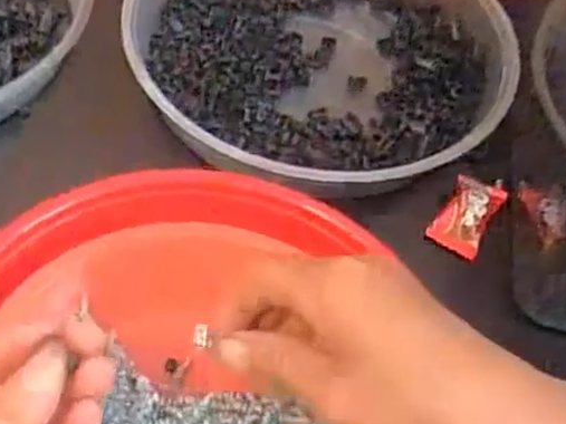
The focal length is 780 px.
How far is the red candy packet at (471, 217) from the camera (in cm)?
41.8
